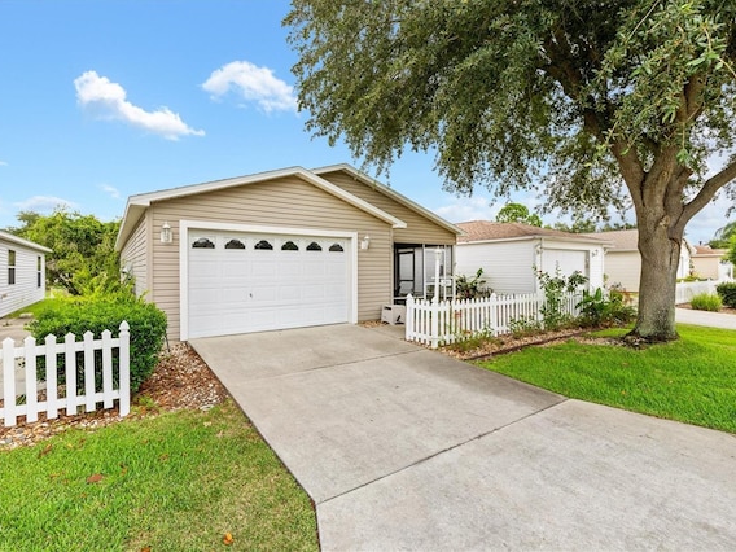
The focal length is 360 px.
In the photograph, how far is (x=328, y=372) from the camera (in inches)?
213

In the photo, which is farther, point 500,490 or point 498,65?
point 498,65

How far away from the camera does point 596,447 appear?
10.5ft

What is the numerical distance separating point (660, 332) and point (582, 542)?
21.6ft

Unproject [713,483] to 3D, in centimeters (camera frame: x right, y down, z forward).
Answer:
(261, 157, 263)

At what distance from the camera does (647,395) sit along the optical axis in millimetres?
4419

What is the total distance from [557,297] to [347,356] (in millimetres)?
5809

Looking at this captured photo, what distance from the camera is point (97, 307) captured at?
467cm

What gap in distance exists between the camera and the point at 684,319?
10996mm

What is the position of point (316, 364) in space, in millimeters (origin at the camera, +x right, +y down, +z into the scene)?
(-827, 1449, 5817)

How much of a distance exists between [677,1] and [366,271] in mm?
7574

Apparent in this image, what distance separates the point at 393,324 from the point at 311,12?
7082mm

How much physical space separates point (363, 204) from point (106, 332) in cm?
668

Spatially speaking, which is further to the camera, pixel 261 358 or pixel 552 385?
pixel 261 358

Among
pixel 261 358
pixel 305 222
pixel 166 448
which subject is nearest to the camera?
pixel 166 448

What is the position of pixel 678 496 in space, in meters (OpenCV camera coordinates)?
(2.21, 1.57, 2.47)

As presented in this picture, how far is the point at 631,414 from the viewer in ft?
13.0

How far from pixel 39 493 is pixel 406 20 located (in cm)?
699

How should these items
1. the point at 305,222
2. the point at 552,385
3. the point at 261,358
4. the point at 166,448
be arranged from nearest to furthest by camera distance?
the point at 166,448 → the point at 552,385 → the point at 261,358 → the point at 305,222

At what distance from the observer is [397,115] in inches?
280

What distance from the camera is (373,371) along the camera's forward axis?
5487mm

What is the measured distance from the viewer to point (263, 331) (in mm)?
8363

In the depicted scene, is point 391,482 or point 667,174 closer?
point 391,482
